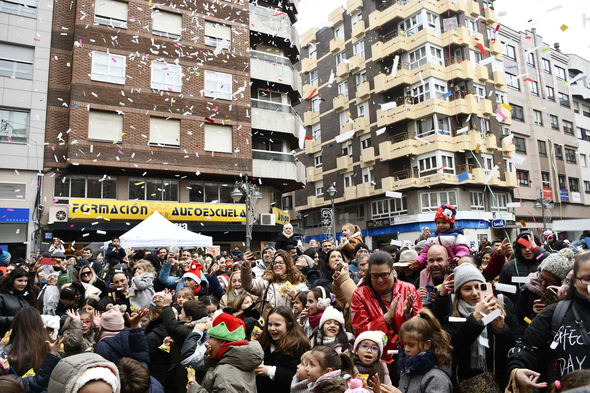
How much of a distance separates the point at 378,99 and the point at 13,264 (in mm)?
28373

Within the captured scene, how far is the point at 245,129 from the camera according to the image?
23891mm

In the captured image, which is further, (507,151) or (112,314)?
(507,151)

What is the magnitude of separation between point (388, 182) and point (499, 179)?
8.49 m

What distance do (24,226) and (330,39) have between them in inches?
1179

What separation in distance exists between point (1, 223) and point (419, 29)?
94.7ft

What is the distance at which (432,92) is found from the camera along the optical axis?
29781mm

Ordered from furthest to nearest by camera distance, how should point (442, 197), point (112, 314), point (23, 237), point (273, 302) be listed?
point (442, 197)
point (23, 237)
point (273, 302)
point (112, 314)

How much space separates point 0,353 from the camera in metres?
3.95

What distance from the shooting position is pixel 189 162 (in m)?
22.1

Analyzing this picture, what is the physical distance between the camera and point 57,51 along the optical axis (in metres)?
20.6

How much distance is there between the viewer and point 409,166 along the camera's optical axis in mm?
31047

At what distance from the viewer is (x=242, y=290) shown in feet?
21.3

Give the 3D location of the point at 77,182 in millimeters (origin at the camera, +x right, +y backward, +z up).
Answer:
(-10612, -20266, 700)

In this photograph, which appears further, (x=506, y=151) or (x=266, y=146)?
(x=506, y=151)

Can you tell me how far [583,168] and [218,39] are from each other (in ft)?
122

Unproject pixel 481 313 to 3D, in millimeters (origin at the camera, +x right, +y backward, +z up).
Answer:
(1347, -3000, -844)

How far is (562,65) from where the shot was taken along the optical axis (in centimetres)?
4197

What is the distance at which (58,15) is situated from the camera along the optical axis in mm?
20891

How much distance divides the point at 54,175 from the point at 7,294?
51.8 ft

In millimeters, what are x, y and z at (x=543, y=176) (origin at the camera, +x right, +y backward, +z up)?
(21899, -36656, 1751)

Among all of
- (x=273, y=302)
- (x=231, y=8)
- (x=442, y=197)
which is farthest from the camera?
(x=442, y=197)

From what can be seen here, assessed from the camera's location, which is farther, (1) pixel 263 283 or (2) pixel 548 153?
(2) pixel 548 153
